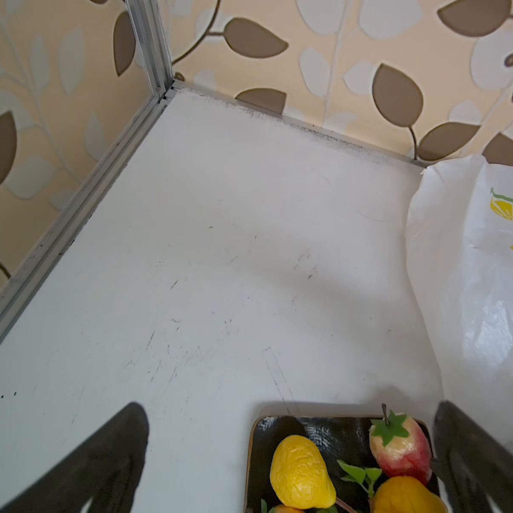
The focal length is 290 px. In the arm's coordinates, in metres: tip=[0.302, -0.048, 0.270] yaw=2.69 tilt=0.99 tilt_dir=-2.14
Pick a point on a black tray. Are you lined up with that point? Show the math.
Black tray: at (340, 435)
Spot straight below the gripper: (246, 427)
Gap right in the picture ~ 0.101 m
Gap up in the picture ~ -0.007 m
Picture right, in the arm's axes = (cos(yaw), sin(yaw)) = (cos(2.69), sin(2.69)) = (-0.900, 0.436)
Picture up, in the arm's axes = (-sin(yaw), cos(yaw)) = (-0.436, -0.900)
Move = gap right * picture right + gap up * picture up = 0.101 * (-0.900, 0.436) + (-0.007) * (-0.436, -0.900) = (-0.088, 0.050) m
Target = tip + move = (0.302, -0.048) + (-0.088, 0.050) = (0.214, 0.002) m
Length of the move = sqrt((-0.088)**2 + 0.050**2) = 0.101 m
Lined up (within 0.02 m)? 0.101 >= 0.02, so no
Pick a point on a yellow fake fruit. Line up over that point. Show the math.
Yellow fake fruit: at (299, 479)
Spot straight below the gripper: (246, 427)
Gap right in the picture ~ 0.046 m
Gap up in the picture ~ -0.039 m
Picture right, in the arm's axes = (cos(yaw), sin(yaw)) = (cos(2.69), sin(2.69)) = (-0.900, 0.436)
Picture up, in the arm's axes = (-sin(yaw), cos(yaw)) = (-0.436, -0.900)
Move = gap right * picture right + gap up * picture up = 0.046 * (-0.900, 0.436) + (-0.039) * (-0.436, -0.900) = (-0.024, 0.055) m
Target = tip + move = (0.302, -0.048) + (-0.024, 0.055) = (0.278, 0.007) m
Length of the move = sqrt((-0.024)**2 + 0.055**2) = 0.060 m
Lined up already (within 0.02 m)? 0.060 >= 0.02, so no
